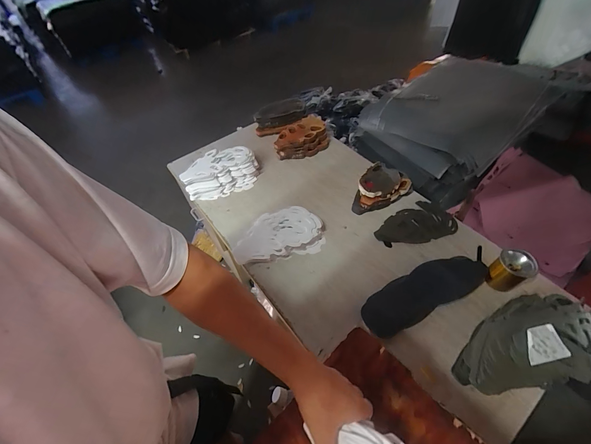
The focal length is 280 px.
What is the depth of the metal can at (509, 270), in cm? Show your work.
Edges: (487, 271), (538, 271)
True size ≈ 12.2 cm
Size in pixels = 538 − 487 = 51 px
Distance from the camera = focal length × true size / size in pixels = 280 × 12.2 / 51 = 67.0 cm
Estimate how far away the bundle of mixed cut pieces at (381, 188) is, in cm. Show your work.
Edges: (351, 210), (407, 177)
True size ≈ 20.3 cm
Size in pixels = √((407 − 351)² + (210 − 177)²) = 65 px
Distance from the camera = focal length × true size / size in pixels = 280 × 20.3 / 65 = 87.4 cm
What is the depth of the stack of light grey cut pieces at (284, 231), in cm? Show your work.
Edges: (232, 248), (324, 230)
True size ≈ 26.3 cm
Size in pixels = √((324 − 232)² + (248 − 230)²) = 94 px
Distance from the camera = focal length × true size / size in pixels = 280 × 26.3 / 94 = 78.3 cm
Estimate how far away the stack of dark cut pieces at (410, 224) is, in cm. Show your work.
Edges: (376, 238), (452, 214)
True size ≈ 23.4 cm
Size in pixels = √((452 − 376)² + (238 − 214)²) = 80 px
Distance from the camera = focal length × true size / size in pixels = 280 × 23.4 / 80 = 81.9 cm
